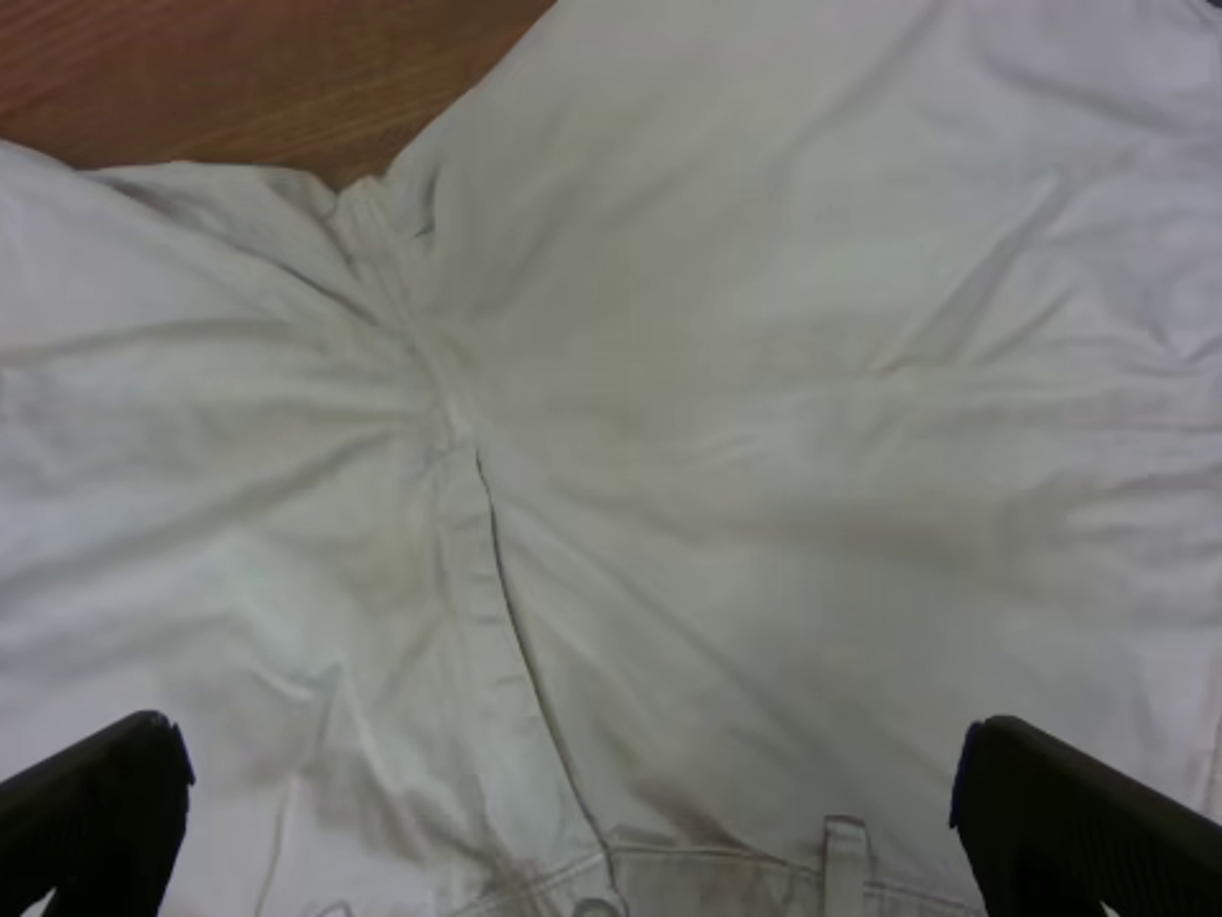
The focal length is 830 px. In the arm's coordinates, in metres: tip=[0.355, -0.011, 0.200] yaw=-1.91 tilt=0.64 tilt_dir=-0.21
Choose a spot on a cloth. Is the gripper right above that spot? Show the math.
Cloth: at (596, 469)
Spot straight below the gripper: (629, 670)
Error right in the picture ~ -0.011 m
Error up in the picture ~ 0.074 m
Picture right, in the arm's axes = (cos(yaw), sin(yaw)) = (cos(-1.91), sin(-1.91)) = (-0.333, -0.943)
Picture up, in the arm's axes = (-sin(yaw), cos(yaw)) = (0.943, -0.333)
Move = error right * picture right + error up * picture up = -0.011 * (-0.333, -0.943) + 0.074 * (0.943, -0.333) = (0.073, -0.014) m
Goal = tip + move = (0.355, -0.011) + (0.073, -0.014) = (0.428, -0.025) m
Length of the move = sqrt(0.073**2 + (-0.014)**2) = 0.074 m
Lined up (within 0.02 m)? 0.074 >= 0.02, so no
